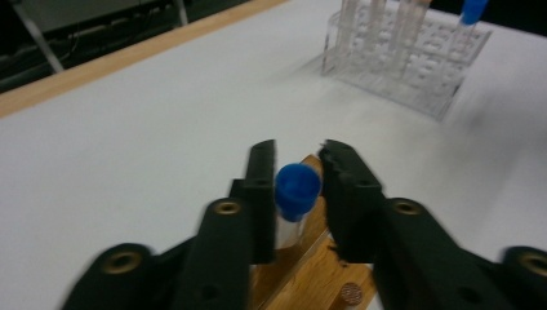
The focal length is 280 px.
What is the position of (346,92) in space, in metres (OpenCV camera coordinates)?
(0.090, -0.078, 0.345)

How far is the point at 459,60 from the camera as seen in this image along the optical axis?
0.854 ft

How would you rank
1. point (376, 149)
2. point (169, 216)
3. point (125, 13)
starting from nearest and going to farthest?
point (169, 216)
point (376, 149)
point (125, 13)

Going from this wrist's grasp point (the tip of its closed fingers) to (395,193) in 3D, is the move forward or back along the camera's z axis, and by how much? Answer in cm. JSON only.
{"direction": "forward", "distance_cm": 12.9}

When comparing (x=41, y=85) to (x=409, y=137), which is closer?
(x=409, y=137)

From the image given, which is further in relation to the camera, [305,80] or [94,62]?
[94,62]

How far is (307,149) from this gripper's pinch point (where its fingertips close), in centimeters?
16.9

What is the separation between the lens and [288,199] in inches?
3.36

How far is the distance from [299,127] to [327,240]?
0.456 ft

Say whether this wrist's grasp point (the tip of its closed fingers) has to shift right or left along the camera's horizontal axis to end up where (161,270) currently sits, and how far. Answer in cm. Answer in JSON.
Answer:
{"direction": "left", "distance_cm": 3.4}

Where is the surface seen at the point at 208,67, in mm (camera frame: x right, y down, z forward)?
(-90, -121, 386)

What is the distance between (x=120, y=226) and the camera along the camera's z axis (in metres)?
0.223

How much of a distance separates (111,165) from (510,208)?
0.355m

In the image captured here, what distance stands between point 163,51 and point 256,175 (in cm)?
45.0

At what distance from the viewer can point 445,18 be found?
488 millimetres

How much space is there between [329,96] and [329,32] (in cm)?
7.2

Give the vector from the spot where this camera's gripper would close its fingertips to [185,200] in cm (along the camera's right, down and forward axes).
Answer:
(-8.5, 3.1, 12.6)

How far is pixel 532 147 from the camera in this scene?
27.7cm

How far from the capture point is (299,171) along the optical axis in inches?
3.55

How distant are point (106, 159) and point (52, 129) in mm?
89

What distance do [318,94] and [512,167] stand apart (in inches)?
8.14

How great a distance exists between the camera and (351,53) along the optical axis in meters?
0.332

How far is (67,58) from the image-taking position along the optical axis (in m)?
1.597

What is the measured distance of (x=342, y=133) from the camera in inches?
11.62

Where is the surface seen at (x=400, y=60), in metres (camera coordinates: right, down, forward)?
(0.135, -0.101, 0.296)

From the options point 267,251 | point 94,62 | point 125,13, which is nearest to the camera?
point 267,251

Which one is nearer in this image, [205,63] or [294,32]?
[205,63]
